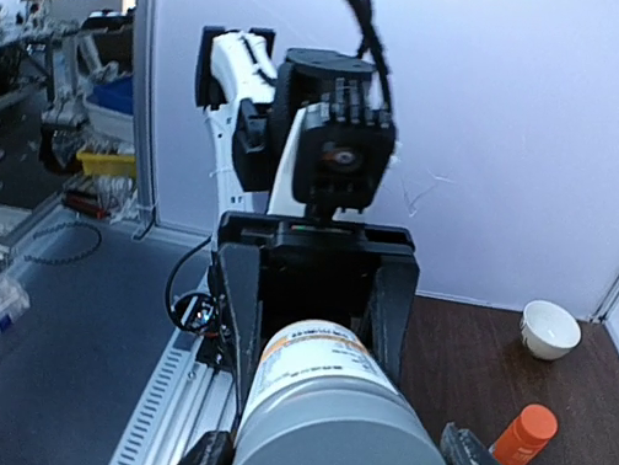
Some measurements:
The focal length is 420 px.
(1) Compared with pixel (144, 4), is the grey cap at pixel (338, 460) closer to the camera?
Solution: Yes
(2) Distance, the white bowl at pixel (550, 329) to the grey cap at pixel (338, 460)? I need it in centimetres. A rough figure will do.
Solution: 73 cm
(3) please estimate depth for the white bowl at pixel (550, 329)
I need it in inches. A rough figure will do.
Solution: 26 in
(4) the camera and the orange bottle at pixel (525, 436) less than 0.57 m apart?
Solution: Yes
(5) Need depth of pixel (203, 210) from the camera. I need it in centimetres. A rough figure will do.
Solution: 80 cm
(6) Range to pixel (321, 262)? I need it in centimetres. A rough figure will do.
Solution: 20 cm
